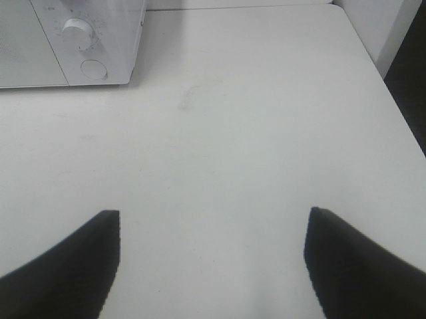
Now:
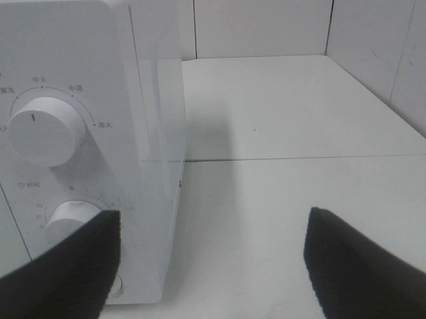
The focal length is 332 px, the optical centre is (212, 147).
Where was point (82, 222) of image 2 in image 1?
[81, 29]
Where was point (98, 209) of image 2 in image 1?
[87, 23]
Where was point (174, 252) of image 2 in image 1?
[138, 65]
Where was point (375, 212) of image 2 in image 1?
[270, 42]
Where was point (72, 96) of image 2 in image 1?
out of view
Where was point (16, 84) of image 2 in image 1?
out of view
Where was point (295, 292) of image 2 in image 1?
[206, 82]
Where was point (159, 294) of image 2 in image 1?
[127, 78]
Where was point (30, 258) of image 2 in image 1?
[54, 54]
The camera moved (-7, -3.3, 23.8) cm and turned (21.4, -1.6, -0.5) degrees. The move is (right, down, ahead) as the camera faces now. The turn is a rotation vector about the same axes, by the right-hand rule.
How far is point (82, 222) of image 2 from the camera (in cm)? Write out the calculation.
In image 1: (81, 29)
Lens distortion: small
Corrected for the turn = (81, 29) rotated by (-21.4, 1.6, 0.5) degrees = (99, 157)
Parallax in y = 157 - 222 = -65 px
Pixels from centre = 157 - 147 = 10 px
Depth = (focal length × move down - pixels from centre × move ahead) / parallax = (332 × (-3.3) - 10 × 23.8) / (-65) = (-1095.6 - 238) / (-65) = -1333.6 / (-65) = 20.5 cm
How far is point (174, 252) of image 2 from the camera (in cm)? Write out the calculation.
In image 1: (138, 65)
Lens distortion: small
Corrected for the turn = (138, 65) rotated by (-21.4, 1.6, 0.5) degrees = (149, 190)
Parallax in y = 190 - 252 = -62 px
Pixels from centre = 190 - 147 = 43 px
Depth = (focal length × move down - pixels from centre × move ahead) / parallax = (332 × (-3.3) - 43 × 23.8) / (-62) = (-1095.6 - 1023.4) / (-62) = -2119 / (-62) = 34.2 cm
